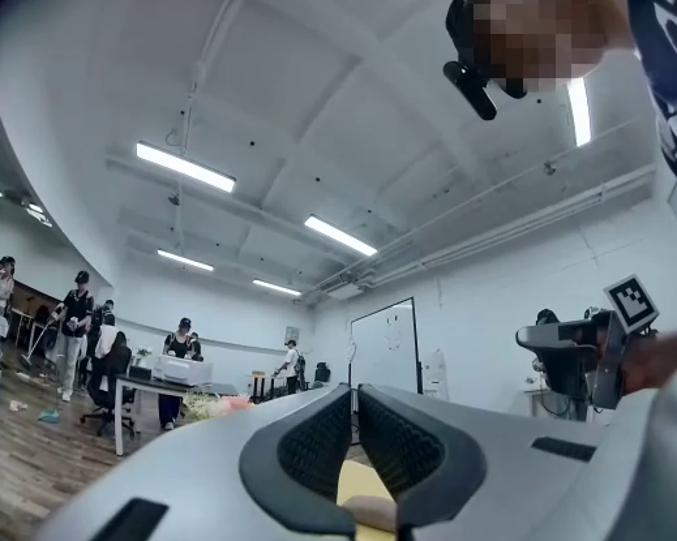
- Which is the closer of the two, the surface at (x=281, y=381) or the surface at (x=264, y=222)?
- From the camera's viewpoint, the closer of the surface at (x=281, y=381) and the surface at (x=264, y=222) is the surface at (x=264, y=222).
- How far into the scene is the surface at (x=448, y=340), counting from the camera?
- In camera coordinates, the surface at (x=448, y=340) has a depth of 284 cm.
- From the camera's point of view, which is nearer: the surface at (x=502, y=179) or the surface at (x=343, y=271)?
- Of the surface at (x=502, y=179) and the surface at (x=343, y=271), nearest the camera position is the surface at (x=502, y=179).
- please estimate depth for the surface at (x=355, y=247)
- The distance from the camera to the surface at (x=355, y=247) is 304 cm.
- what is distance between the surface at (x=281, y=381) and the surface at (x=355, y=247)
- The straight-line distance between the surface at (x=281, y=381) and the surface at (x=355, y=247) is 440 cm.
